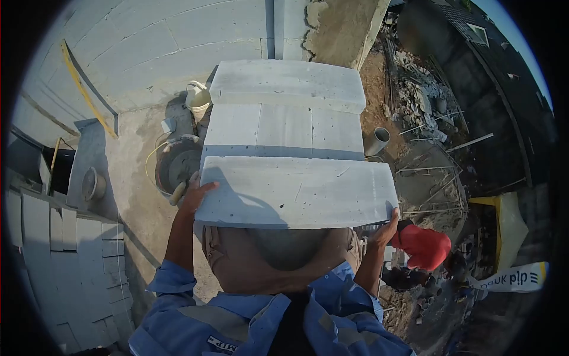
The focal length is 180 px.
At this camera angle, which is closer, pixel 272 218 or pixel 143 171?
pixel 272 218

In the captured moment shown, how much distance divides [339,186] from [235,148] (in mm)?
373

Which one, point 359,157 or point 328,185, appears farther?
point 359,157

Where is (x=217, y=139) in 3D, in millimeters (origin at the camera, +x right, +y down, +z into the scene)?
(-238, -154, 620)

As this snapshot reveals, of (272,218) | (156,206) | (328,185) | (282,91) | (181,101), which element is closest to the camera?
(272,218)

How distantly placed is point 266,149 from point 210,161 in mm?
202

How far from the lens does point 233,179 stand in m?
0.486

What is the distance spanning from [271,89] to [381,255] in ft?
2.130

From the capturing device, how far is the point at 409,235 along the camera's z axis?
119.7 centimetres

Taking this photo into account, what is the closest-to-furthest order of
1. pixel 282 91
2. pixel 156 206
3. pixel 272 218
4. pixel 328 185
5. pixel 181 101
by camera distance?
1. pixel 272 218
2. pixel 328 185
3. pixel 282 91
4. pixel 156 206
5. pixel 181 101

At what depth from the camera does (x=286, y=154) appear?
61.2 cm

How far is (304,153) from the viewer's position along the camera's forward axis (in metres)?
0.615

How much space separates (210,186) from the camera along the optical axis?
0.438 m

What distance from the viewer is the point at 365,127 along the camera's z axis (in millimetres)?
4332

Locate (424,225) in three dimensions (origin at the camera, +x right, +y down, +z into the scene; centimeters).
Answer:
(340.2, 105.8, 330.4)

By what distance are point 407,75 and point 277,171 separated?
6758mm

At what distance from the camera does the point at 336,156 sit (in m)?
0.623

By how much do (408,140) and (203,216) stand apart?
5.342 m

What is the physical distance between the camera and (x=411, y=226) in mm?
1245

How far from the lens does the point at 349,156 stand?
627 millimetres

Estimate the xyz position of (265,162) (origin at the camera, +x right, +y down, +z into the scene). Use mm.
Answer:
(-51, -56, 520)

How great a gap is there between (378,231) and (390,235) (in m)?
0.040

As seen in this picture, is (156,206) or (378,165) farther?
(156,206)
